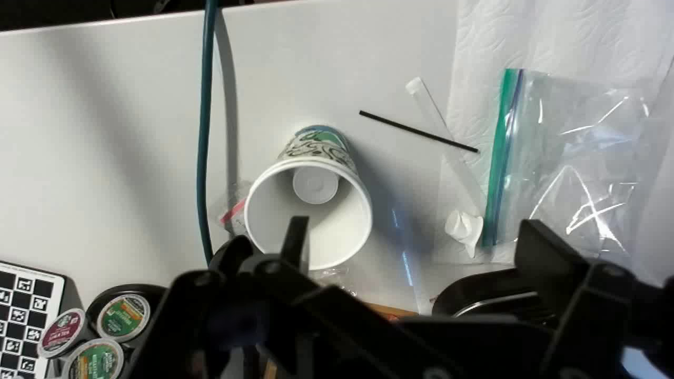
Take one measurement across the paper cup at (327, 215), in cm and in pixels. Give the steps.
Physical size ≈ 8.8 cm
Edges: (270, 166), (362, 245)
Apparent size = √((362 − 270)² + (245 − 166)²) = 121 px
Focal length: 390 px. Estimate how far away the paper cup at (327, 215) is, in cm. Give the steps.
Distance from the camera = focal length × physical size / apparent size = 390 × 8.8 / 121 = 28.4 cm
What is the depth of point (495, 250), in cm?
42.0
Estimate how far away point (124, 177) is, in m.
0.40
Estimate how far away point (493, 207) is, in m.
0.39
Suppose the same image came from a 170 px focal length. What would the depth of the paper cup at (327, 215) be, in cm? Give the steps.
Distance from the camera = focal length × physical size / apparent size = 170 × 8.8 / 121 = 12.4 cm
